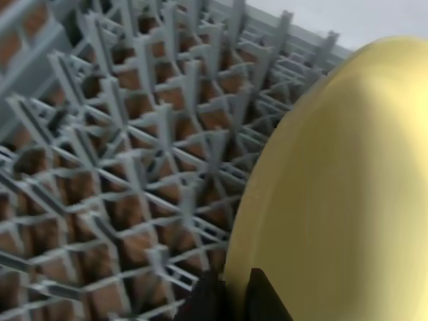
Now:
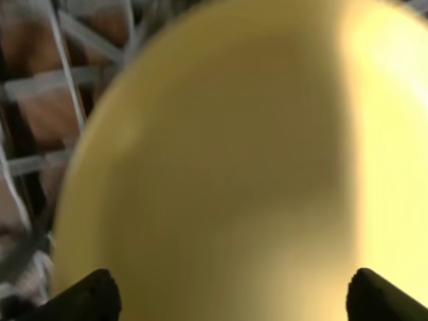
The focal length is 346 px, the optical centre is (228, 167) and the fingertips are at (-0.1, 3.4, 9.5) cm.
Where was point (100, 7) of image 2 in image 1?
[162, 185]
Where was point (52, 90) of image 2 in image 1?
[139, 231]
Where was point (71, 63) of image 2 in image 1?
[151, 216]
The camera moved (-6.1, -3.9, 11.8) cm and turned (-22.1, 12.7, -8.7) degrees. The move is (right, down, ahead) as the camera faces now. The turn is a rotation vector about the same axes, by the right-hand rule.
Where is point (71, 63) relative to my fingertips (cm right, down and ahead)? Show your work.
Same point in image 1: (151, 216)
Lens distortion: small
With the camera's turn undone = (151, 216) rotated by (22.1, -12.7, 8.7) degrees = (64, 59)
Disparity in x = 64 - 71 = -7 px, too small to triangulate
Estimated depth ≈ 18.1 cm
Right of the camera = (x - centre x) * depth / focal length = (71 - 228) * 18.1 / 346 = -8.2 cm
Down from the camera = (y - centre y) * depth / focal length = (63 - 167) * 18.1 / 346 = -5.4 cm
From the fingertips = (right, down, depth) - fingertips = (-8.2, -5.4, 18.1) - (-0.1, 3.4, 9.5) = (-8.1, -8.8, 8.6) cm
Between the fingers? no
